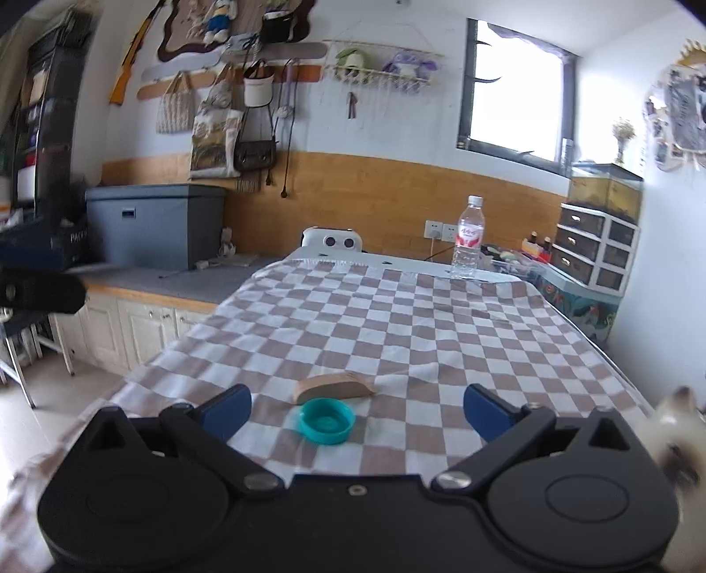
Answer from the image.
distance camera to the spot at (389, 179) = 1.450 m
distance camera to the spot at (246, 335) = 0.431 m
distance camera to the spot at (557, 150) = 1.381 m
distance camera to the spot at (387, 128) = 1.367 m
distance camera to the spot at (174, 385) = 0.304 m
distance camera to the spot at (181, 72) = 1.268 m
